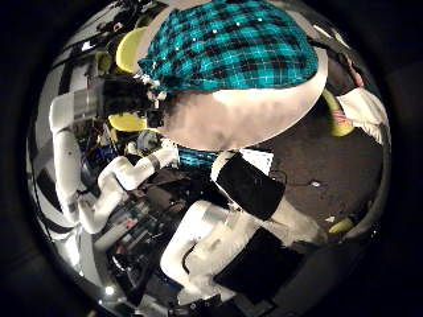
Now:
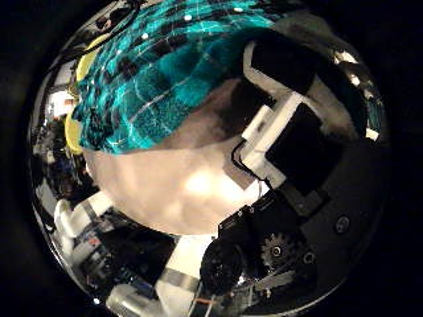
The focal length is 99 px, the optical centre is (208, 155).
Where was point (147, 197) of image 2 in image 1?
[235, 118]
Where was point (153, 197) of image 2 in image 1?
[241, 116]
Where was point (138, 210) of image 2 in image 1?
[220, 136]
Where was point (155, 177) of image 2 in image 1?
[245, 102]
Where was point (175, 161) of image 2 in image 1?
[258, 91]
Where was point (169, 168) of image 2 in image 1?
[255, 95]
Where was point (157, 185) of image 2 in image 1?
[246, 106]
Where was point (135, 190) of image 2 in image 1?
[225, 117]
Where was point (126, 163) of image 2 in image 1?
[221, 99]
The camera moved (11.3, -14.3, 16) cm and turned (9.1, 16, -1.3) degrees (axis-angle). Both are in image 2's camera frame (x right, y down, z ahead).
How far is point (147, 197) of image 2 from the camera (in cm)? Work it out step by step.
Match in image 1: (235, 118)
Lens distortion: too large to triangulate
Depth ≈ 15.8 cm
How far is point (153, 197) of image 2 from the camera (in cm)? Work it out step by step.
Match in image 1: (241, 116)
Lens distortion: too large to triangulate
Depth ≈ 15.2 cm
